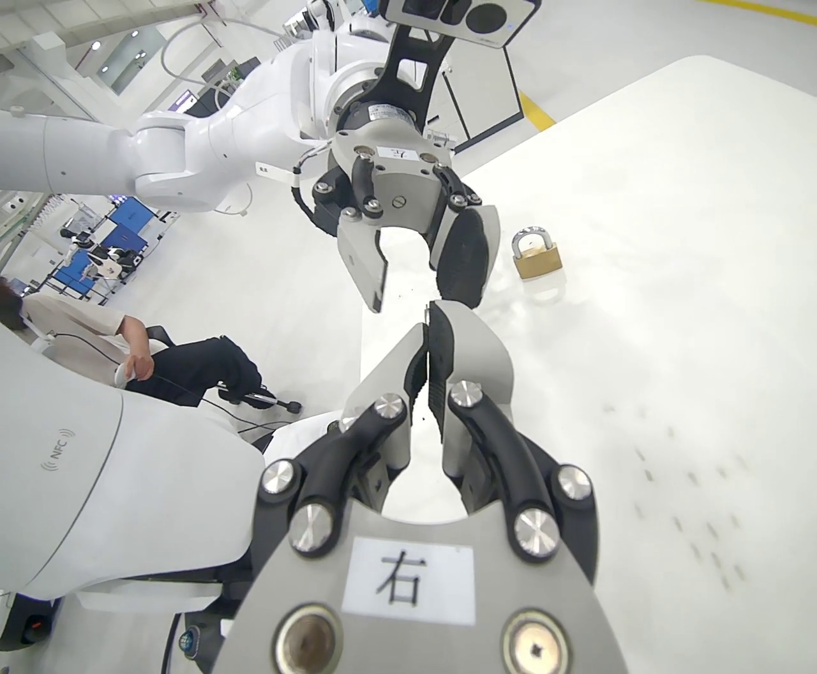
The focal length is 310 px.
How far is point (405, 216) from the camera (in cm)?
18.7
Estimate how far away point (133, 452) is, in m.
0.301
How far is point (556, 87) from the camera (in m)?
2.012
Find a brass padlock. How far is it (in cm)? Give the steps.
Pixel: (537, 260)
Edge pixels: (514, 258), (554, 244)
Size in pixels = √((554 - 514)² + (258 - 244)²) = 42 px
True size ≈ 4.0 cm
Depth = focal length · true size / size in pixels = 310 · 4.0 / 42 = 29.5 cm
